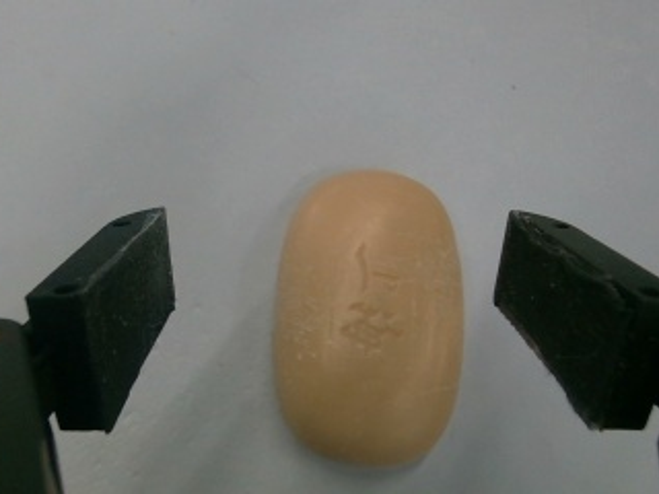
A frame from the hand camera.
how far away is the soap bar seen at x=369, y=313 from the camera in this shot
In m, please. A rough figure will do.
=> 0.13
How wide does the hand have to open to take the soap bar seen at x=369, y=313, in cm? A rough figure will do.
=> 6
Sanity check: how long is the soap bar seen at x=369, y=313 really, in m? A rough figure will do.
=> 0.09
